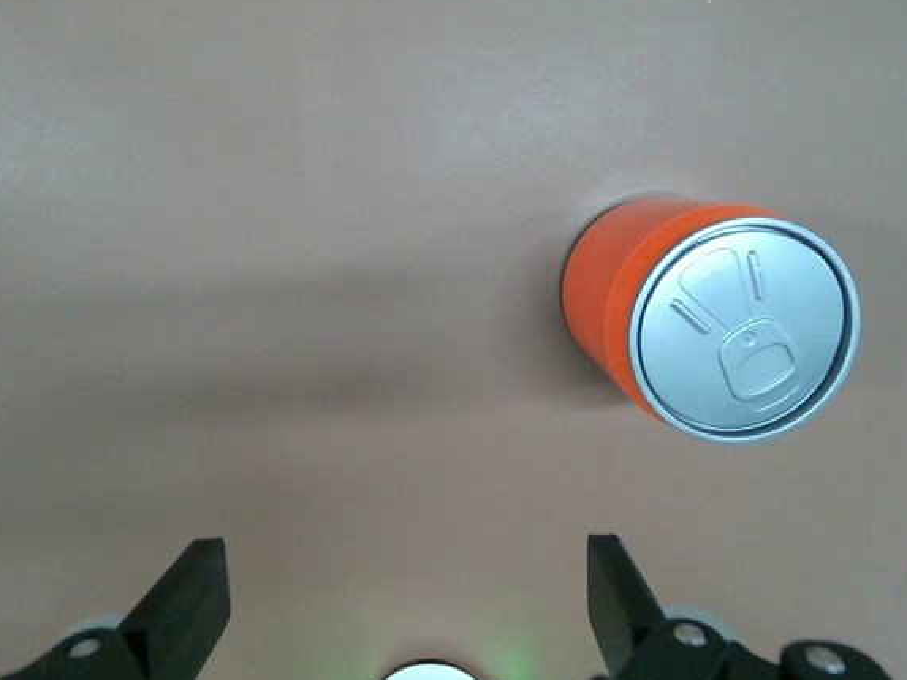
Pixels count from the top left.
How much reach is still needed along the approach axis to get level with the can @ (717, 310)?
26 centimetres
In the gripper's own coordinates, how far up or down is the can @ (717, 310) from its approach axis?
4 centimetres up
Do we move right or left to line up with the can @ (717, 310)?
right
